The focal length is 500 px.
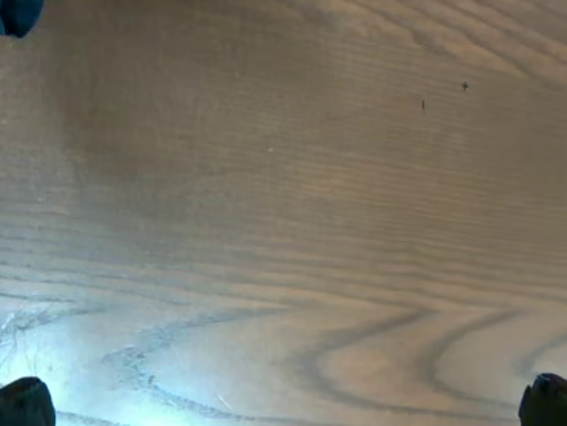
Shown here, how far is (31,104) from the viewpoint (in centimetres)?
26.4

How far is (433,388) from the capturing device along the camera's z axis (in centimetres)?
36.7

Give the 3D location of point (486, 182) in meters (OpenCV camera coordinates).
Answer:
(0.151, -0.022, 0.371)

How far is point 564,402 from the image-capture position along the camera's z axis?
8.0 cm

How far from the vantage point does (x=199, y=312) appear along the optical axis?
11.91 inches

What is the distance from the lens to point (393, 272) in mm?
348

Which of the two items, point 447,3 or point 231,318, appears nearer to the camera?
point 231,318

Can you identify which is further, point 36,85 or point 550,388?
point 36,85

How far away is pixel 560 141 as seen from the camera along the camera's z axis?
394 mm

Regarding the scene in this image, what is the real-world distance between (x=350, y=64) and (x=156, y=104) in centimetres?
12.7

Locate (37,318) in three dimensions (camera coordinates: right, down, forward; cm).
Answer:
(-13.4, 5.8, 27.1)

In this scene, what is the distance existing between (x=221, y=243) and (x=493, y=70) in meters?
0.236

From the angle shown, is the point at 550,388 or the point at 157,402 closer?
the point at 550,388

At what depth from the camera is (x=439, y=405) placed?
0.370m

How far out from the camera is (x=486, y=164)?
0.370m

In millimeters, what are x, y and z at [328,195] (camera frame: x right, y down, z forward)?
(30, -11, 327)

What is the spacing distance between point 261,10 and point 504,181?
21.9cm

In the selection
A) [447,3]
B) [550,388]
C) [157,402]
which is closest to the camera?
[550,388]

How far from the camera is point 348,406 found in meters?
0.342

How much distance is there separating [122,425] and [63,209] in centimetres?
13.0

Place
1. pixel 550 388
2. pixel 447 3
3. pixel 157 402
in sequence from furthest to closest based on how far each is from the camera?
pixel 447 3
pixel 157 402
pixel 550 388

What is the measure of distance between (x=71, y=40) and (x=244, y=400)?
0.233 metres

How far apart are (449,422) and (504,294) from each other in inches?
4.21
